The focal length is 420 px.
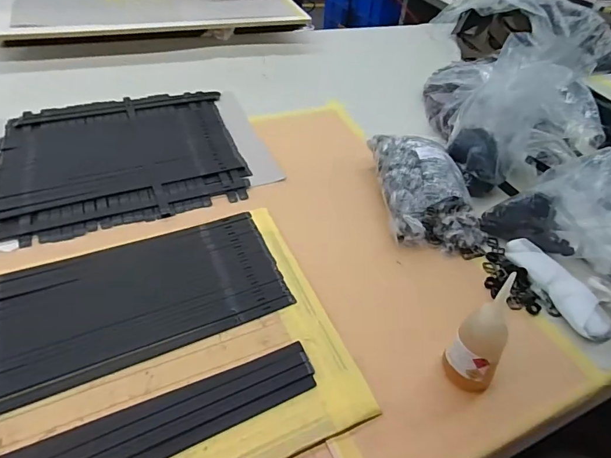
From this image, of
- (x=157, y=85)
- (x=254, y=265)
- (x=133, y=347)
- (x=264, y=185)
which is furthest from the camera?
(x=157, y=85)

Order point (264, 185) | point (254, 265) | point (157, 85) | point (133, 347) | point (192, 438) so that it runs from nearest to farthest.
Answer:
point (192, 438) < point (133, 347) < point (254, 265) < point (264, 185) < point (157, 85)

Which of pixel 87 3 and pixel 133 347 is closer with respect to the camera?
pixel 133 347

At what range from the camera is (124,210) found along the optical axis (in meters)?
0.731

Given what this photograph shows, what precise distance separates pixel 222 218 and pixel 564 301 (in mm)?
559

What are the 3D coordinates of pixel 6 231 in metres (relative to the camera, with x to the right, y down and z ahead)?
(-0.451, 0.002, 0.683)

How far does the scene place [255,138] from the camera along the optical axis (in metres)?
0.917

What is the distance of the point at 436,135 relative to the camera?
99.1 cm

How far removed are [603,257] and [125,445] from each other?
729 mm

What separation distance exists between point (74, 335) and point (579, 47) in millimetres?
1550

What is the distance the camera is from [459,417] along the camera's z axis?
0.512 metres

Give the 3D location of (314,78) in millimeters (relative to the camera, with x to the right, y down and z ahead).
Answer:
(30, -440, 1224)

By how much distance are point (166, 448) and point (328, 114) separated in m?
0.785

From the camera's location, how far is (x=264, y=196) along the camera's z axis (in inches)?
31.24

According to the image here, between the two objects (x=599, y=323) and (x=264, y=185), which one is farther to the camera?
(x=264, y=185)

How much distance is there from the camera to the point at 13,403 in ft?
1.624

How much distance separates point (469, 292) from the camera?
650 mm

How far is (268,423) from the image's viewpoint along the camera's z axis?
49.0 cm

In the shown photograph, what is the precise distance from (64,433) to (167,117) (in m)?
0.658

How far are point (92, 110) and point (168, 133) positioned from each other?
0.187 metres

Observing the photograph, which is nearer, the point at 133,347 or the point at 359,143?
the point at 133,347

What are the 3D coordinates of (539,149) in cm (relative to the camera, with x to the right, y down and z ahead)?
(48.3, -16.5, 83.1)

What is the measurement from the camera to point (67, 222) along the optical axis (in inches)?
27.66
